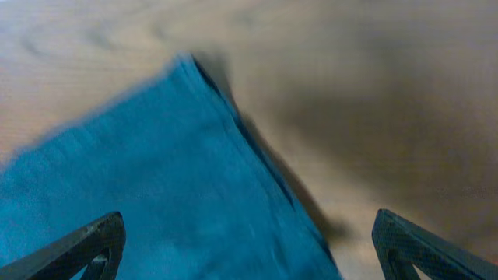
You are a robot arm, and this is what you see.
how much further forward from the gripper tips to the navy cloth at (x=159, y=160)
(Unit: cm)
Approximately 15.5 cm.
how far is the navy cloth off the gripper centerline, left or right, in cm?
9.0 cm to the left, approximately.
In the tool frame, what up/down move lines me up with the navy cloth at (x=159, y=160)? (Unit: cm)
You'd move 5.7 cm down.
